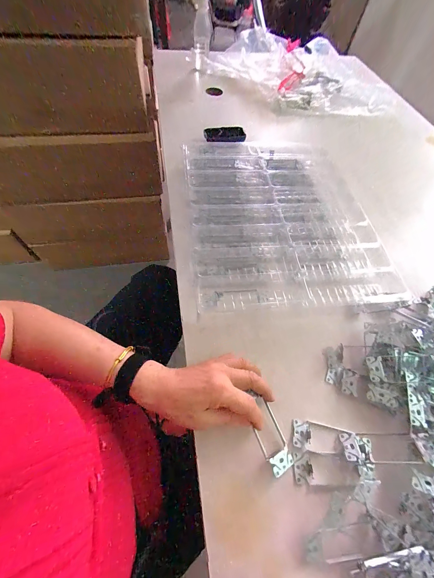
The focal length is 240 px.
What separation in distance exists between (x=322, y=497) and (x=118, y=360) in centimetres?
30.1

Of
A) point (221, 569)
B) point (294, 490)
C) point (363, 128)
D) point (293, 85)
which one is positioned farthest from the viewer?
point (293, 85)

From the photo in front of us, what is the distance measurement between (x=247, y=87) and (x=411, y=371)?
935 millimetres

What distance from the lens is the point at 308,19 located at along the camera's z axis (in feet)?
5.464

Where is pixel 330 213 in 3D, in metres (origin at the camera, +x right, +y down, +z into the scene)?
(0.239, -0.160, 0.506)

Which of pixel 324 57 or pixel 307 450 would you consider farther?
pixel 324 57

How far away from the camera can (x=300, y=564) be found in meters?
0.257

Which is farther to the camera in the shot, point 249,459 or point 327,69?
point 327,69

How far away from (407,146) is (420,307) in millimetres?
677

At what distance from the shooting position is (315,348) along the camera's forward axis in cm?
38.3

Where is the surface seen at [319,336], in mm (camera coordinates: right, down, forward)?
(167, 78, 392)

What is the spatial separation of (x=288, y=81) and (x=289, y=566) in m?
1.154

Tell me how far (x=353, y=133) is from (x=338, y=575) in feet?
3.189

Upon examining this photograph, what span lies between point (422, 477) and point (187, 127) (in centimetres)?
92.9

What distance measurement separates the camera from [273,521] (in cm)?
27.6

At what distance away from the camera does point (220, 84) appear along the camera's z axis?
0.845m

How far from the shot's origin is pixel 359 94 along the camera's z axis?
0.797m

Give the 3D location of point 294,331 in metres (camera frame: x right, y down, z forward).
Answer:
(0.125, 0.069, 0.387)

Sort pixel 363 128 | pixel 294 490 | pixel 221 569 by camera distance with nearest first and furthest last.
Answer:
pixel 221 569
pixel 294 490
pixel 363 128

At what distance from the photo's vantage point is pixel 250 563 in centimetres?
25.6

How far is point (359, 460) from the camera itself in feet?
0.990

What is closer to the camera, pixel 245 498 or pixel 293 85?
pixel 245 498

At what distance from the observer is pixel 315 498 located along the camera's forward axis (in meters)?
0.287
